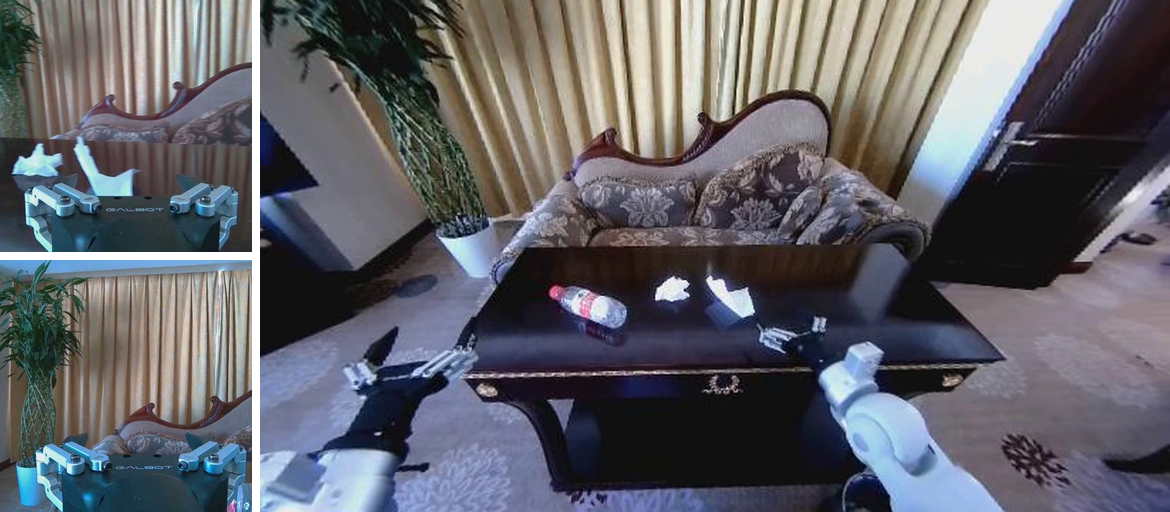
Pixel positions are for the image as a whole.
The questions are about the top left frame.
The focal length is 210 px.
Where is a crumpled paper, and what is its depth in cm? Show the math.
Location: (36, 163)
Edges: (17, 158), (62, 161)
Apparent size = √((62 - 17)² + (161 - 158)²) = 45 px
Real size ≈ 7.9 cm
Depth = focal length · real size / apparent size = 210 · 7.9 / 45 = 36.9 cm
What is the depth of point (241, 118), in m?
1.275
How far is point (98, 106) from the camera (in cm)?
186.0
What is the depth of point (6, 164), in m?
0.459
